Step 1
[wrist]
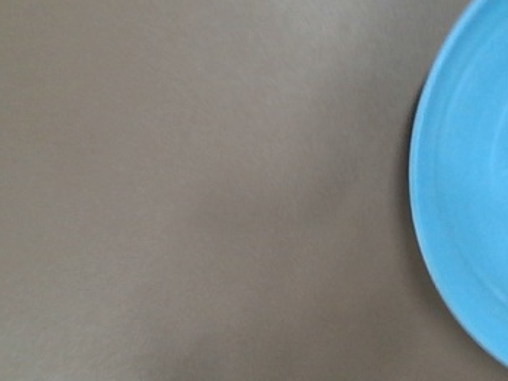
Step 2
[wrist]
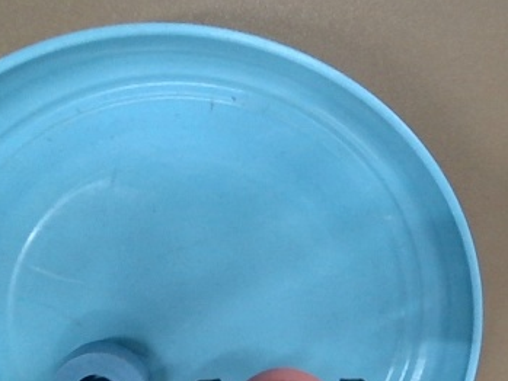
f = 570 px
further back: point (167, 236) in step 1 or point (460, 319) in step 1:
point (167, 236) in step 1
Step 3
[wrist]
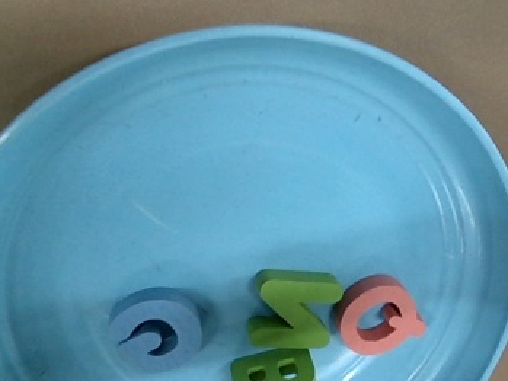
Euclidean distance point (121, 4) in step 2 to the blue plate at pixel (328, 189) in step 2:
8.8 cm
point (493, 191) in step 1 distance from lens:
23.5 cm
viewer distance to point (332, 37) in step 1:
24.2 cm
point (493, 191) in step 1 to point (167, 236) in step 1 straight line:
14.6 cm
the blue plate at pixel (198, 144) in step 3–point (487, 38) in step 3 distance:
10.7 cm
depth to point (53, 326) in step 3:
20.3 cm
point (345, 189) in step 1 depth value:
24.8 cm
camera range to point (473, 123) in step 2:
19.2 cm
